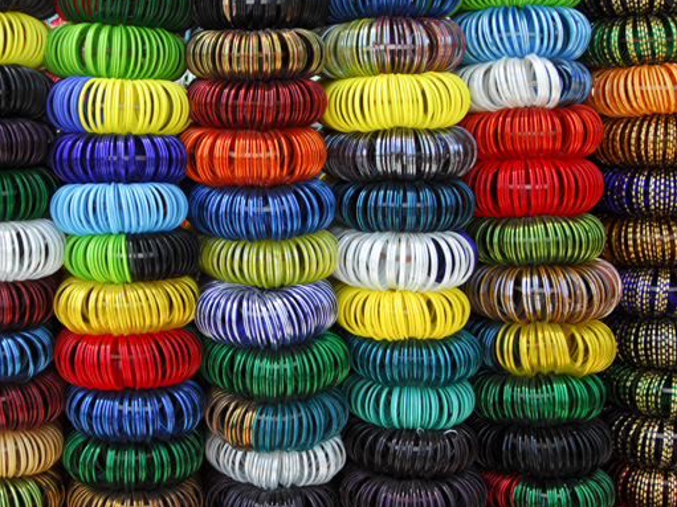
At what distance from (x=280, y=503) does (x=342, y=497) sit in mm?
203

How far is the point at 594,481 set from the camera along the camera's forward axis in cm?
225

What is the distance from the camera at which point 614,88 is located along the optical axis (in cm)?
222

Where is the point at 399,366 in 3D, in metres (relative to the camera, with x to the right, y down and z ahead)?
(0.14, 0.27, 2.10)

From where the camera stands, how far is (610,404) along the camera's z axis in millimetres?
2383

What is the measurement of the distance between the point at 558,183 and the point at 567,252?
162mm

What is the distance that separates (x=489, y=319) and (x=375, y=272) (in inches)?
15.3

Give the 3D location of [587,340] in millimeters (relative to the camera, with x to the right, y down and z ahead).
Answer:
(591, 210, 2191)

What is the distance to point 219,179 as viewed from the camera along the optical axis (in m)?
2.01

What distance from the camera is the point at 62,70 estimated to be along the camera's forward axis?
1.98m

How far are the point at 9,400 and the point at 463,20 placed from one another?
140 centimetres

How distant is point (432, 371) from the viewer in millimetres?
2093

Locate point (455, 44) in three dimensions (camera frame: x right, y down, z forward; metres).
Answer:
(0.26, -0.48, 2.07)

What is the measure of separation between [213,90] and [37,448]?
0.94 metres

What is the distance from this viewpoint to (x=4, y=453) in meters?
1.98

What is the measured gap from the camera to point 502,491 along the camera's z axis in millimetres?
2270

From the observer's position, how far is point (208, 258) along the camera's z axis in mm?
2104

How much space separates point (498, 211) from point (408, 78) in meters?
0.39
